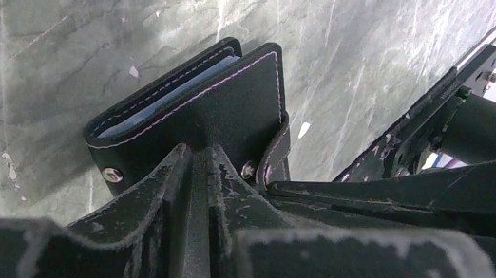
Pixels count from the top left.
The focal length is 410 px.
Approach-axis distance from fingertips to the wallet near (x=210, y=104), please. Roughly 12 millimetres.
